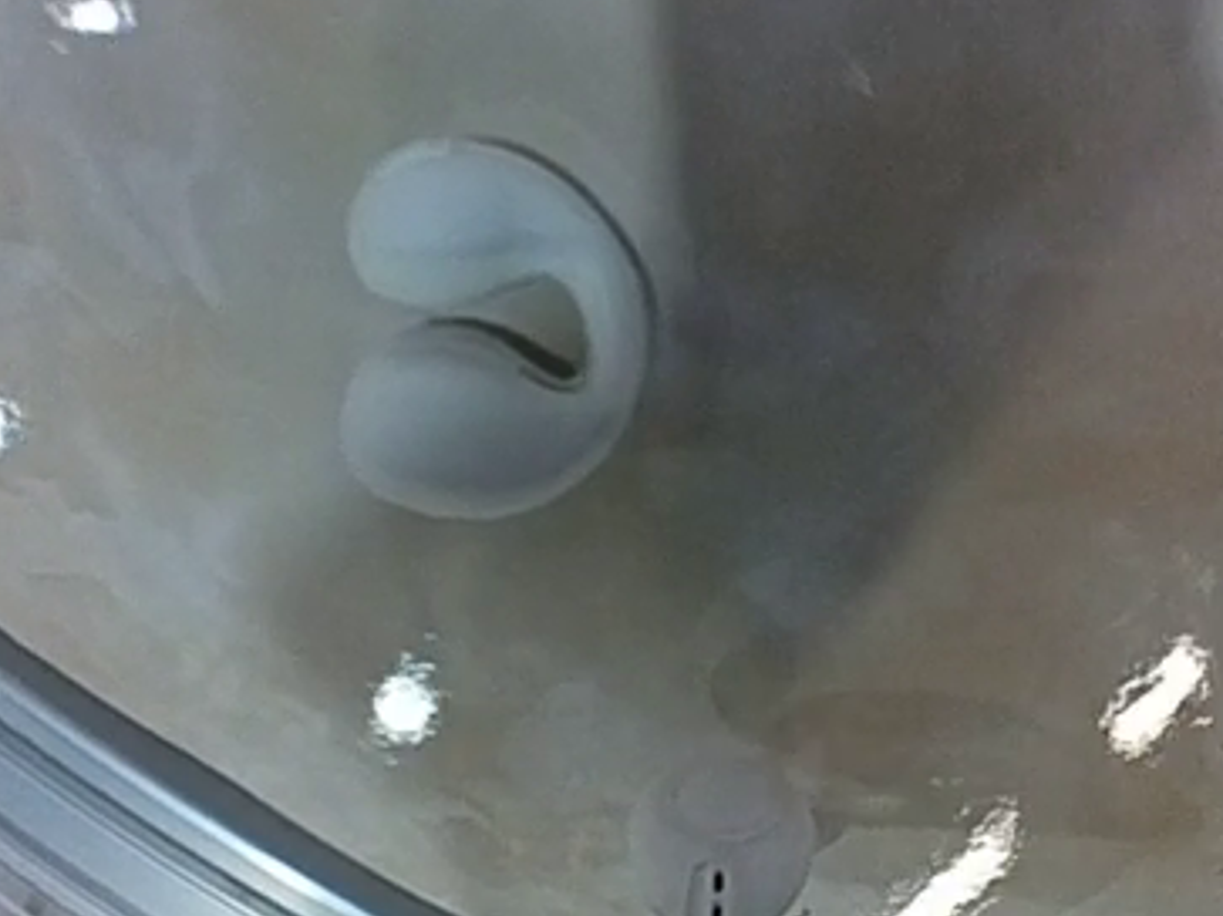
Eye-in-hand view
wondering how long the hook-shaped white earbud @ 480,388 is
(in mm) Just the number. 28
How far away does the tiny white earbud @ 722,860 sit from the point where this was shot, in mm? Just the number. 88
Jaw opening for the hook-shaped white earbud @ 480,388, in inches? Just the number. 0.7
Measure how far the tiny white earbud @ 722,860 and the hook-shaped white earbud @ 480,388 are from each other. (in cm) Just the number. 4.2
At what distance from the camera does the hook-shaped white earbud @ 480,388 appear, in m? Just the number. 0.083
